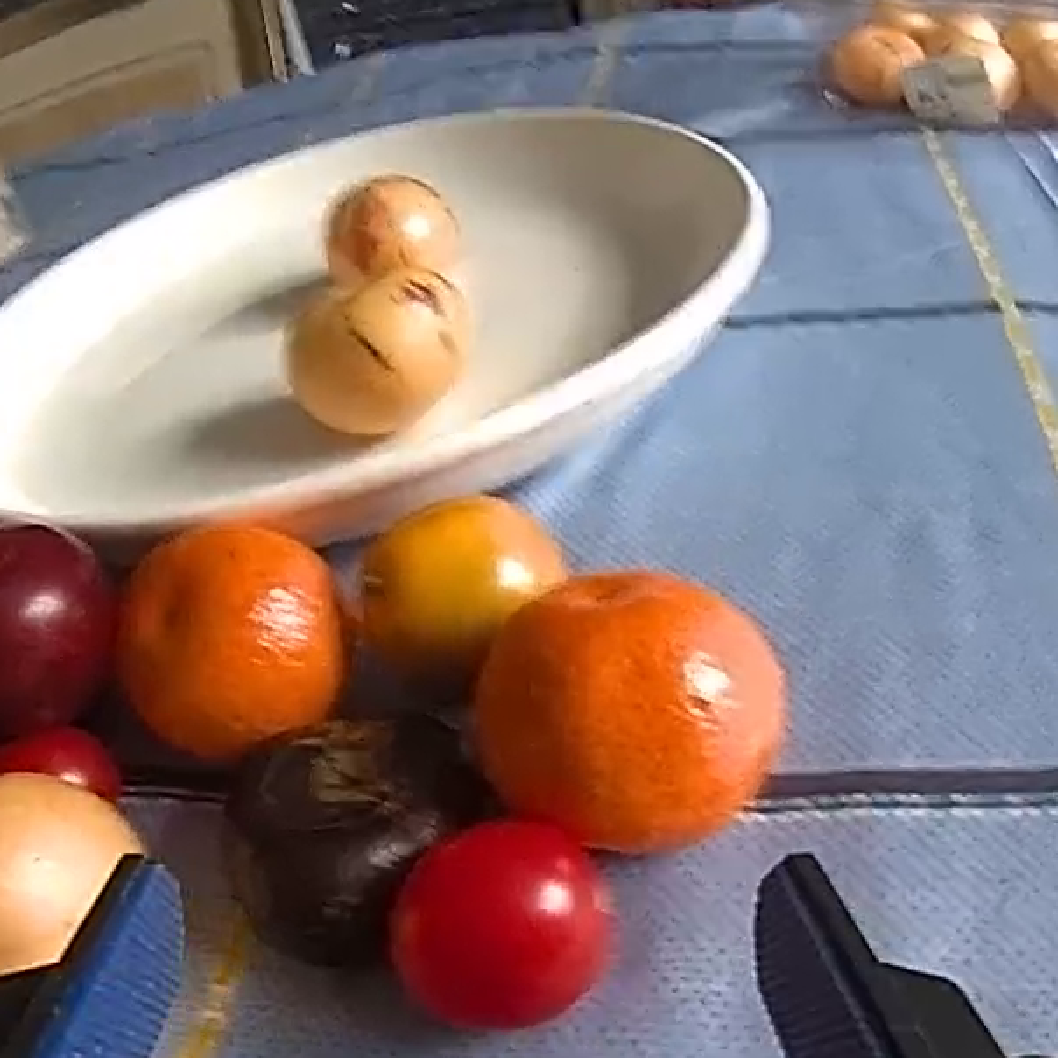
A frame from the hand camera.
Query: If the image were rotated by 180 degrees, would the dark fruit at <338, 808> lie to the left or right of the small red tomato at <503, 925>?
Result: right
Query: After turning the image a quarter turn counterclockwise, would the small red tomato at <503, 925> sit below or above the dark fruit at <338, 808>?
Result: above
